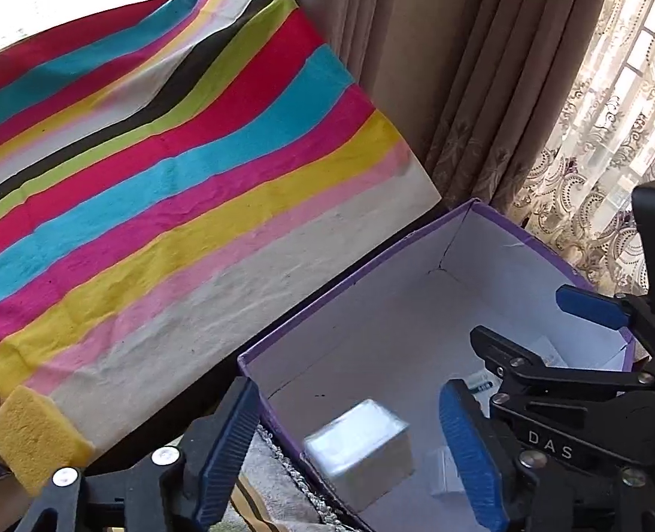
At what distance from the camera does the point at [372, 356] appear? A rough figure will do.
Around 36 cm.
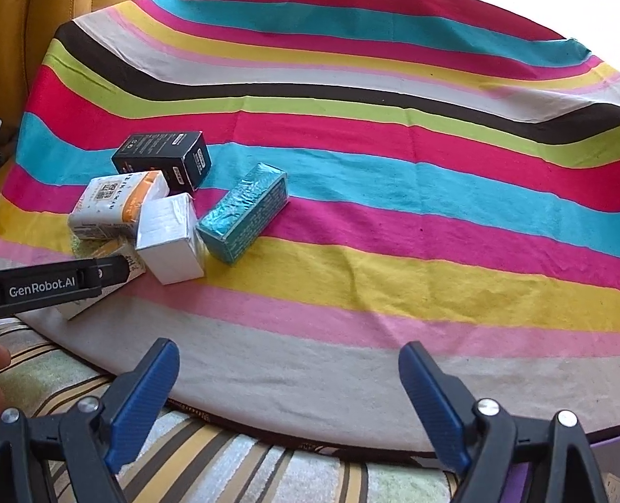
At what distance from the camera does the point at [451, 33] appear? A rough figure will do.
Around 39 cm.
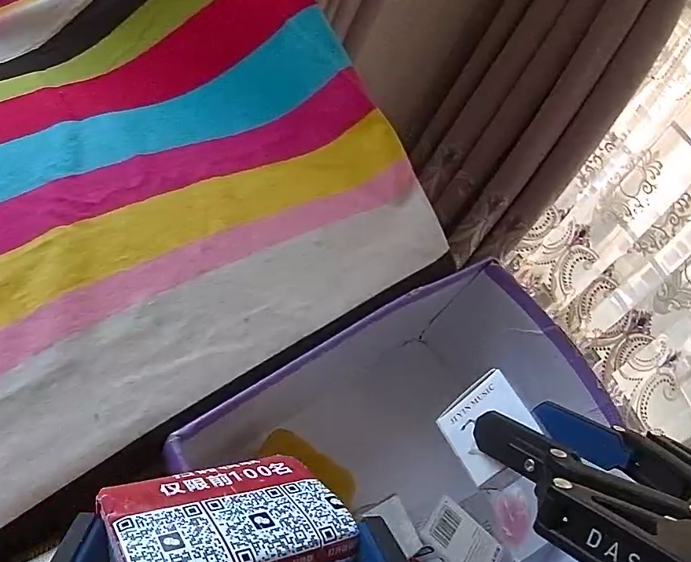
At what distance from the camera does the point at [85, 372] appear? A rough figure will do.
Around 18 cm.
